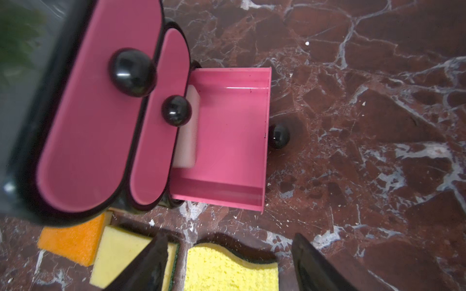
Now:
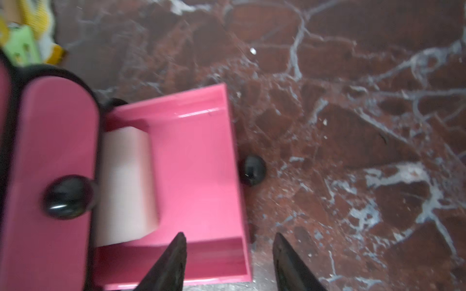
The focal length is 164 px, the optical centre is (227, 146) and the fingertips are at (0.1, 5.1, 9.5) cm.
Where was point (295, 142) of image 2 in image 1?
[336, 116]
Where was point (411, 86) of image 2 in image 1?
[443, 83]
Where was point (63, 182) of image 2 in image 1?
[176, 98]
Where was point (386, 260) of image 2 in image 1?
[407, 216]
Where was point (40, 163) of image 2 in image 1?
[164, 83]
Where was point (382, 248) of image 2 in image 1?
[404, 207]
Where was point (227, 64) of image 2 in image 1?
[284, 51]
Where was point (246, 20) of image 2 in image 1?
[304, 20]
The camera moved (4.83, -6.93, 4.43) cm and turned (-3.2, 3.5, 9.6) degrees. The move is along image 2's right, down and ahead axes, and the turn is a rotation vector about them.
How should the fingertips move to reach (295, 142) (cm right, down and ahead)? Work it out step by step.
Match in image 1: (336, 116)
Lens distortion: small
Without the rotation = (336, 116) rotated by (3.2, -3.5, -9.6) degrees = (317, 91)
Shift in y = 91 - 142 = -51 px
Pixels from centre = 91 - 146 = -55 px
Depth = (focal length × move down - pixels from centre × move ahead) / shift = (164 × (-6.93) - (-55) × 4.43) / (-51) = (-1136.52 - (-243.65)) / (-51) = -892.87 / (-51) = 17.5 cm
Right of the camera = (x - centre x) × depth / focal length = (295 - 227) × 17.5 / 164 = 7.3 cm
Down from the camera = (y - centre y) × depth / focal length = (142 - 146) × 17.5 / 164 = -0.4 cm
From the fingertips = (right, down, depth) - fingertips = (7.3, -0.4, 17.5) - (0.1, 5.1, 9.5) = (7.2, -5.5, 8.0) cm
Would the fingertips close on that exact spot? no
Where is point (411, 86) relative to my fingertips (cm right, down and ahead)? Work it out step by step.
Match in image 1: (443, 83)
Lens distortion: small
Without the rotation = (443, 83) rotated by (3.2, -3.5, -9.6) degrees = (410, 44)
Shift in y = 44 - 86 = -42 px
Pixels from centre = 44 - 146 = -102 px
Depth = (focal length × move down - pixels from centre × move ahead) / shift = (164 × (-6.93) - (-102) × 4.43) / (-42) = (-1136.52 - (-451.86)) / (-42) = -684.66 / (-42) = 16.3 cm
Right of the camera ≈ 18.4 cm
Down from the camera ≈ -5.7 cm
From the fingertips = (right, down, depth) - fingertips = (18.4, -5.7, 16.3) - (0.1, 5.1, 9.5) = (18.3, -10.8, 6.8) cm
Would the fingertips close on that exact spot? no
